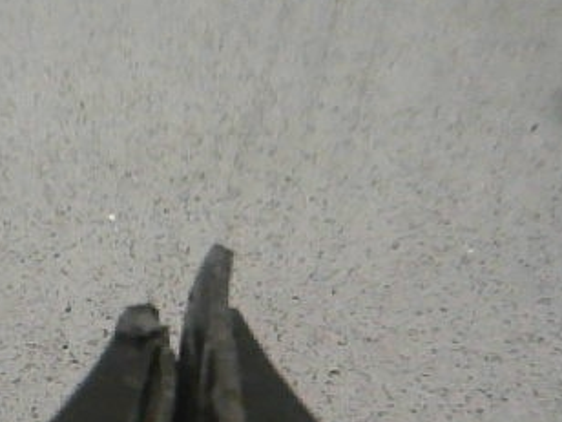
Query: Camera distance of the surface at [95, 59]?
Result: about 20.5in
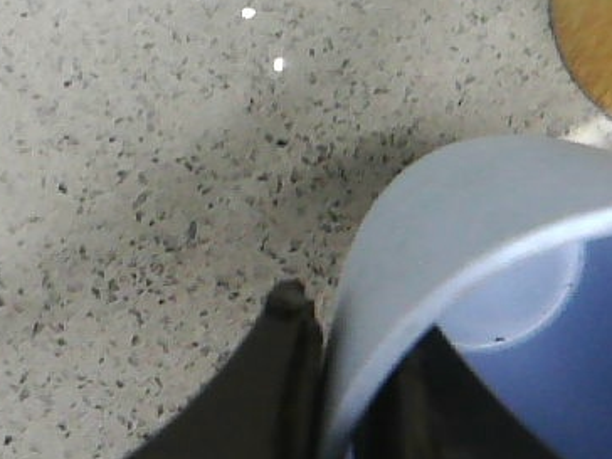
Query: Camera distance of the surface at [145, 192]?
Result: about 9.2in
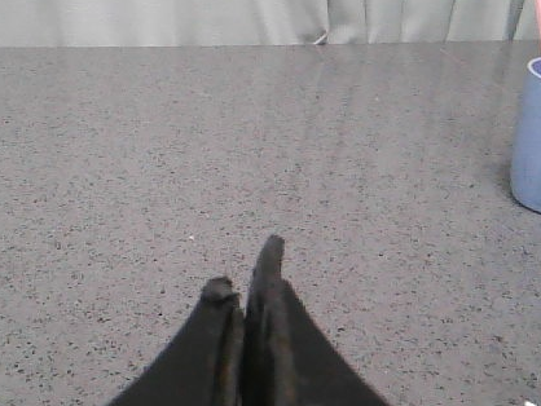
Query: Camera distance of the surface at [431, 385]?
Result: about 13.3in
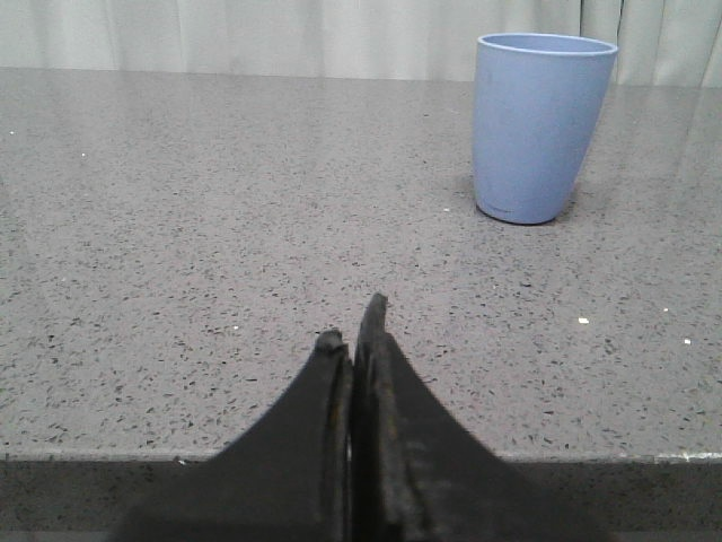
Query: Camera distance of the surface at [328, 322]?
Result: about 10.0in
